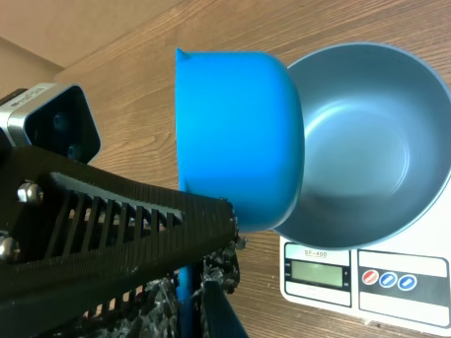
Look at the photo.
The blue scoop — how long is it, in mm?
About 67 millimeters

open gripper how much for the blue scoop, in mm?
About 45 millimeters

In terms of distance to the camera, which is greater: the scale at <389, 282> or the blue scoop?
The scale

